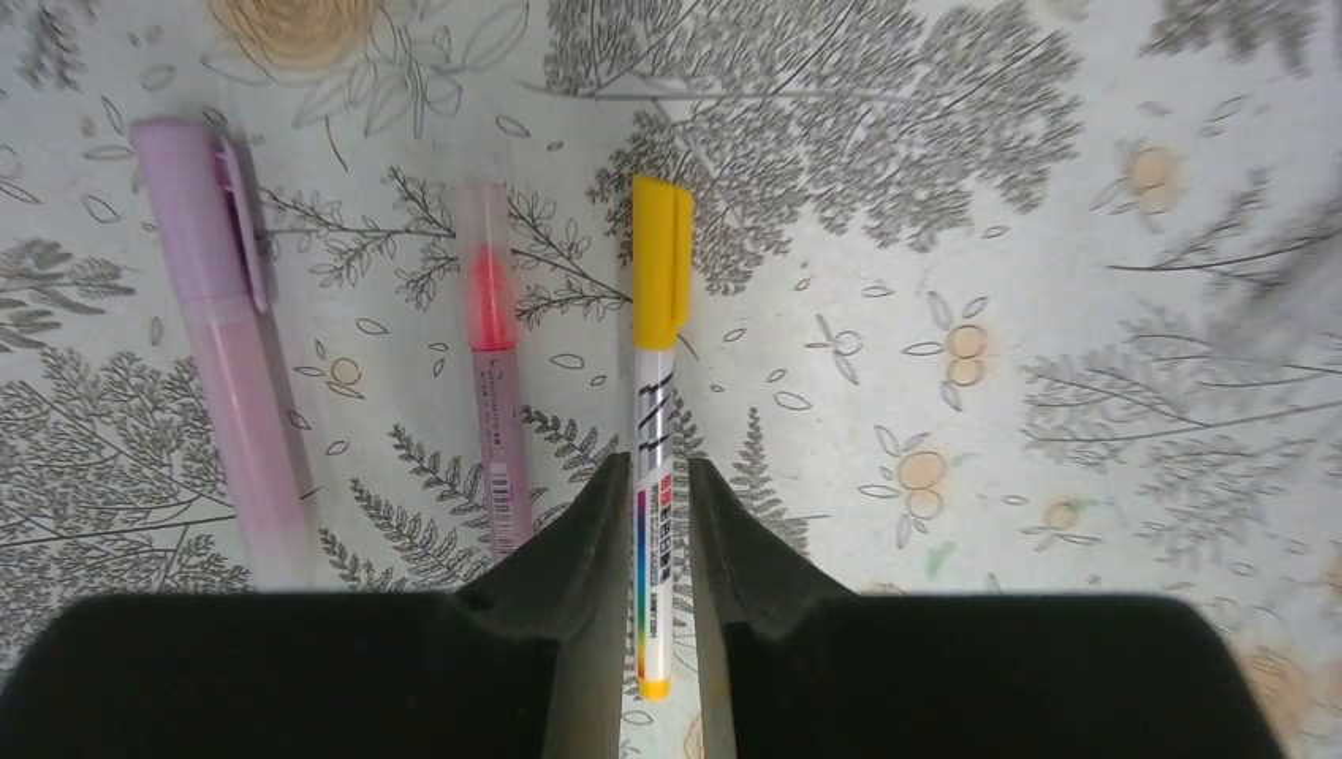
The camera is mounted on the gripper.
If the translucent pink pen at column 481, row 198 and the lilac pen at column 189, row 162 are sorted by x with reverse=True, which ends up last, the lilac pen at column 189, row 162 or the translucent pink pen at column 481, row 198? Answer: The lilac pen
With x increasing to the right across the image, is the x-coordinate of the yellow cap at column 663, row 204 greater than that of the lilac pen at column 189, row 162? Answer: Yes
